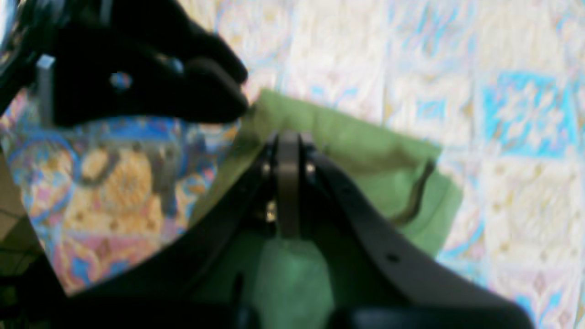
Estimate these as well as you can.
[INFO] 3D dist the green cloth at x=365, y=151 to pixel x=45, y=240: 11.3 in
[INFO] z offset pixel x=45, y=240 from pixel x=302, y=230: 4.5 in
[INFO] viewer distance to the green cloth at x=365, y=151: 8.1 in
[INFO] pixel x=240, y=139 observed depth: 9.0 in
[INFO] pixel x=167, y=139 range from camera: 9.2 in
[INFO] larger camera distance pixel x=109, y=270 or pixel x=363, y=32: Pixel x=363, y=32
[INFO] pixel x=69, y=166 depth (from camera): 9.1 in
